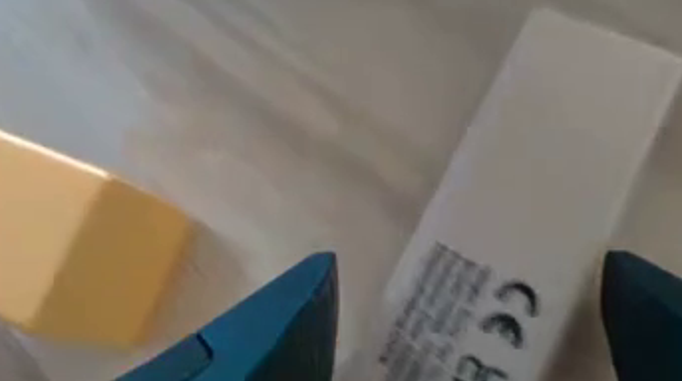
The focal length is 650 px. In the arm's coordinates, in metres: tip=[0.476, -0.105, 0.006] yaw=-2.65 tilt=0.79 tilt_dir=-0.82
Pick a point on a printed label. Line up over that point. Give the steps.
Printed label: pixel (458, 330)
Where the gripper would land: (482, 284)
Gap right in the picture ~ -0.005 m
Gap up in the picture ~ -0.007 m
Picture right, in the arm's axes = (cos(yaw), sin(yaw)) = (cos(-2.65), sin(-2.65)) = (-0.882, -0.472)
Picture up, in the arm's axes = (-sin(yaw), cos(yaw)) = (0.472, -0.882)
Move = gap right * picture right + gap up * picture up = -0.005 * (-0.882, -0.472) + (-0.007) * (0.472, -0.882) = (0.001, 0.009) m
New position = tip + move = (0.476, -0.105) + (0.001, 0.009) = (0.477, -0.096) m
Distance to move = sqrt(0.001**2 + 0.009**2) = 0.009 m
Lined up before moving (within 0.02 m)? 0.009 < 0.02, so yes
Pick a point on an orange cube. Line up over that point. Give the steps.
Orange cube: pixel (56, 239)
Where the gripper would land: (482, 284)
Gap right in the picture ~ -0.068 m
Gap up in the picture ~ 0.006 m
Picture right, in the arm's axes = (cos(yaw), sin(yaw)) = (cos(-2.65), sin(-2.65)) = (-0.882, -0.472)
Picture up, in the arm's axes = (-sin(yaw), cos(yaw)) = (0.472, -0.882)
Move = gap right * picture right + gap up * picture up = -0.068 * (-0.882, -0.472) + 0.006 * (0.472, -0.882) = (0.063, 0.027) m
New position = tip + move = (0.476, -0.105) + (0.063, 0.027) = (0.539, -0.078) m
Distance to move = sqrt(0.063**2 + 0.027**2) = 0.069 m
Lined up before moving (within 0.02 m)? 0.069 >= 0.02, so no
